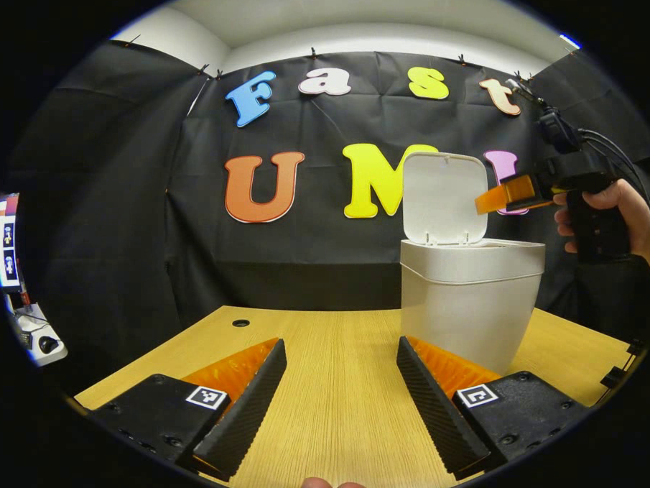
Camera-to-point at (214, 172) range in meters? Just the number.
0.74
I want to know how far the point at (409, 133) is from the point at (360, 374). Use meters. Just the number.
0.85
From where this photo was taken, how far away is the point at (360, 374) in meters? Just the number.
0.35
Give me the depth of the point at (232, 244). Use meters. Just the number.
0.73
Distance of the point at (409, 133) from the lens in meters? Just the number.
0.71
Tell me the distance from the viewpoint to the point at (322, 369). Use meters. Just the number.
0.37
